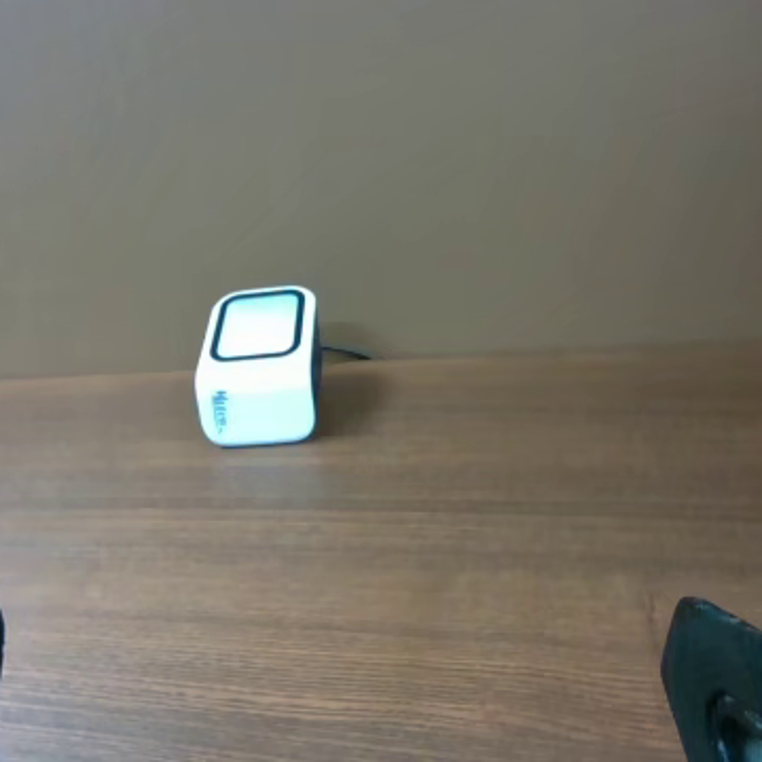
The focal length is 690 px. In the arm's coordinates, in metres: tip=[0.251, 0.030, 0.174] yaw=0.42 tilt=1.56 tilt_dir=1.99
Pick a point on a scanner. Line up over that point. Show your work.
Scanner: at (261, 369)
Spot straight below the gripper: below the image
Gap right in the image ≈ -0.074 m
Gap up in the image ≈ 0.392 m
Image right, in the arm's axes = (cos(yaw), sin(yaw)) = (cos(0.42), sin(0.42)) = (0.913, 0.408)
Image up, in the arm's axes = (-sin(yaw), cos(yaw)) = (-0.408, 0.913)
Move = gap right × image right + gap up × image up = -0.074 × (0.913, 0.408) + 0.392 × (-0.408, 0.913) = (-0.227, 0.328) m
New position = tip + move = (0.251, 0.030) + (-0.227, 0.328) = (0.024, 0.358) m
Length of the move = √((-0.227)² + 0.328²) = 0.399 m
Lined up to begin with (within 0.02 m)? 0.399 ≥ 0.02, so no
